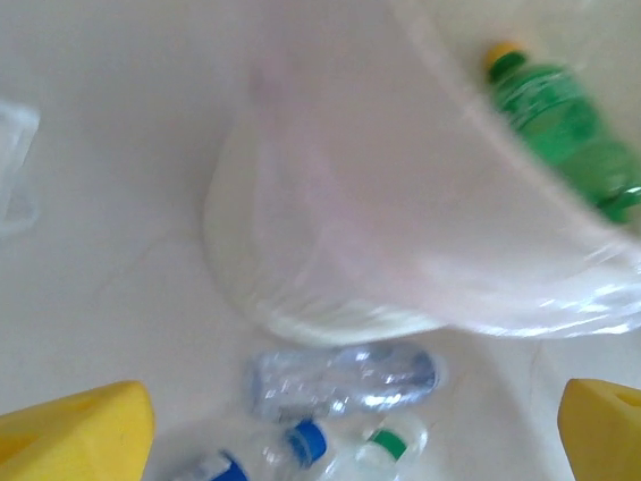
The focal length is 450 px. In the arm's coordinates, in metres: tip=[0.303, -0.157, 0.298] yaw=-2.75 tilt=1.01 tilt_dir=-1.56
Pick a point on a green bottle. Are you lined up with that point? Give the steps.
Green bottle: pixel (547, 107)
Where the gripper would land if lowered vertically: (155, 442)
Error right in the image ≈ 0.166 m
Error up in the image ≈ 0.187 m
Image right, in the arm's axes = (cos(yaw), sin(yaw)) = (cos(-2.75), sin(-2.75)) = (-0.924, -0.382)
Image up, in the arm's axes = (-sin(yaw), cos(yaw)) = (0.382, -0.924)
Move = error right * image right + error up * image up = 0.166 * (-0.924, -0.382) + 0.187 * (0.382, -0.924) = (-0.082, -0.236) m
Target = tip + move = (0.303, -0.157) + (-0.082, -0.236) = (0.221, -0.393) m
Distance to move = sqrt((-0.082)^2 + (-0.236)^2) = 0.250 m
Lined up (within 0.02 m)? 0.250 >= 0.02, so no
